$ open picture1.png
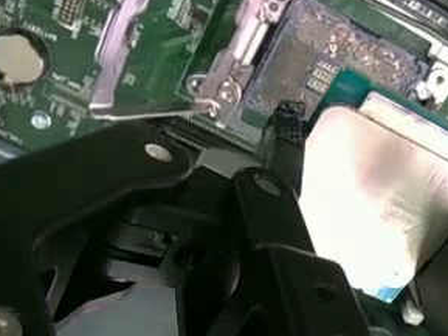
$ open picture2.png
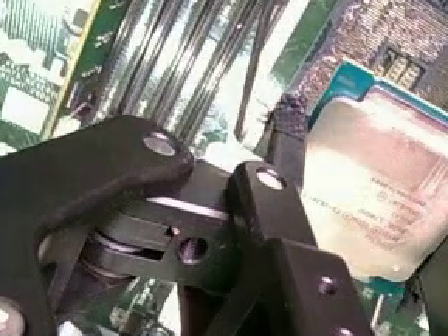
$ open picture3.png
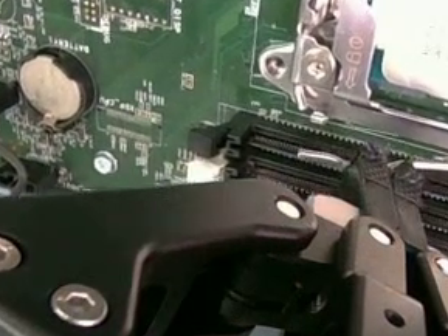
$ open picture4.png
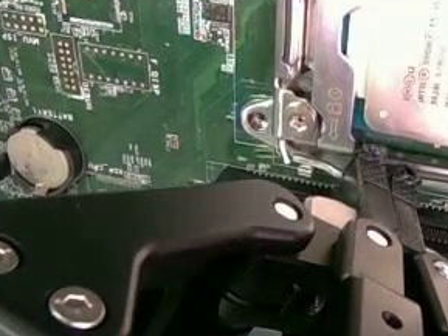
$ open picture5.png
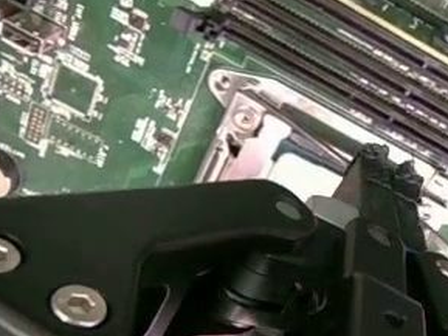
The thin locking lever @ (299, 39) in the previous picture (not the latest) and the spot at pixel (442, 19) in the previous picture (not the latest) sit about 3 cm from each other.
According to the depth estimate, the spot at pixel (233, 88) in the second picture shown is 20 cm from the camera.
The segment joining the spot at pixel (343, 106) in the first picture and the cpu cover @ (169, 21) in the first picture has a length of 13 cm.
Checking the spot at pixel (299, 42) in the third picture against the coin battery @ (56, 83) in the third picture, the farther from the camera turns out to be the coin battery @ (56, 83) in the third picture.
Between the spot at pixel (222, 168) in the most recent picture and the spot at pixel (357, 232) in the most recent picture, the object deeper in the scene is the spot at pixel (222, 168) in the most recent picture.
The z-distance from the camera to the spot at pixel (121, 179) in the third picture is 21 cm.
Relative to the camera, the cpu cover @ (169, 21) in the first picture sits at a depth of 25 cm.
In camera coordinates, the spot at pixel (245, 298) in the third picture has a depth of 11 cm.
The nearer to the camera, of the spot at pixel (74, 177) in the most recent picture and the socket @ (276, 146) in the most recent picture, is the socket @ (276, 146) in the most recent picture.
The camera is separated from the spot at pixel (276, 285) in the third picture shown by 11 cm.
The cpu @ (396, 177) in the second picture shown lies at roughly 14 cm from the camera.
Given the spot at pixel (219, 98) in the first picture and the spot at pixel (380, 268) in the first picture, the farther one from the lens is the spot at pixel (219, 98) in the first picture.
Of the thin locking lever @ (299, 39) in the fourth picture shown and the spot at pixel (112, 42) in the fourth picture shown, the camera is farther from the spot at pixel (112, 42) in the fourth picture shown.
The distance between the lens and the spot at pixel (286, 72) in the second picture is 19 cm.
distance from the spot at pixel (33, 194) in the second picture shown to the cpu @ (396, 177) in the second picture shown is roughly 8 cm
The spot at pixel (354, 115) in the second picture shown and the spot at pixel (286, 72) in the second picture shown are 6 cm apart.
